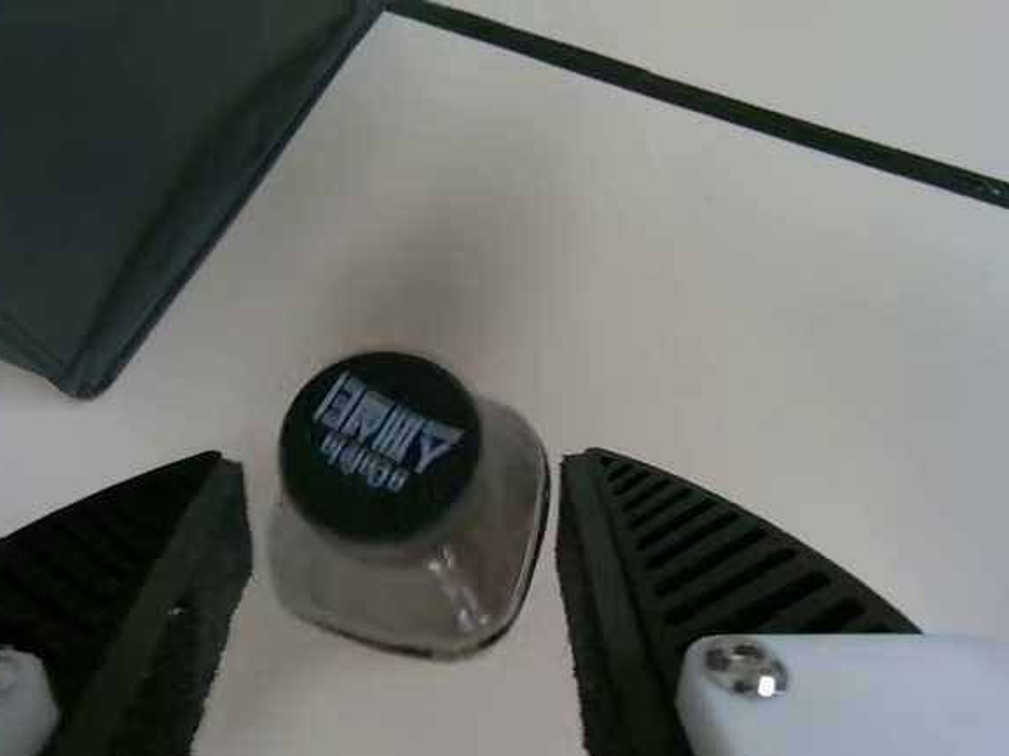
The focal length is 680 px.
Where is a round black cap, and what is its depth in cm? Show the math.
Location: (383, 432)
Opposite edges: (280, 447), (479, 447)
Size in pixels = 479 - 280 = 199 px
Actual size ≈ 3.6 cm
Depth = focal length × actual size / size in pixels = 680 × 3.6 / 199 = 12.3 cm
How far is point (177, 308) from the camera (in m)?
0.326
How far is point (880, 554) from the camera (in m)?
0.271
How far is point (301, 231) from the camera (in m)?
0.339
